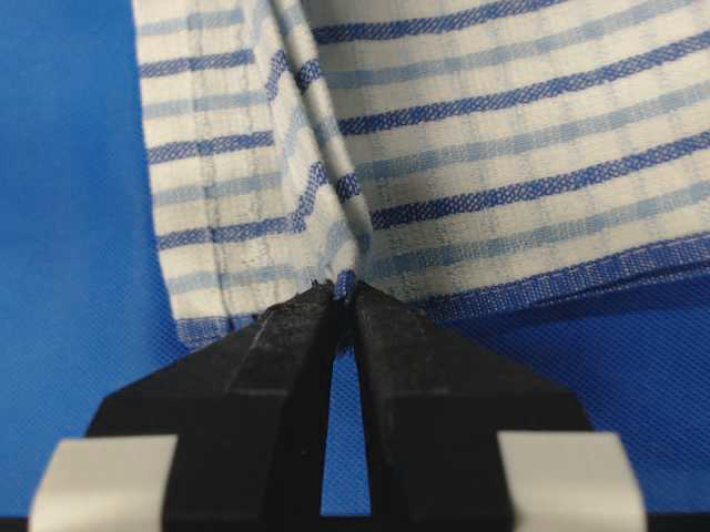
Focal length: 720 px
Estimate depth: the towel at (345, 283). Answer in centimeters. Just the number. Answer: 14.9
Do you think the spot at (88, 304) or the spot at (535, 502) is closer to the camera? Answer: spot at (535, 502)
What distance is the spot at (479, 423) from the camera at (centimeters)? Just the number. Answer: 8.0
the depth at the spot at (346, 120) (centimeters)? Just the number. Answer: 20.9
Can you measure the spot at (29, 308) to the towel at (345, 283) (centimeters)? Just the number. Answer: 12.6
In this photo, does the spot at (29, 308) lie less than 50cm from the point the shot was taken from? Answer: yes
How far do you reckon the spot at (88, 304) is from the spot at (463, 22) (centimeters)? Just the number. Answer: 14.2
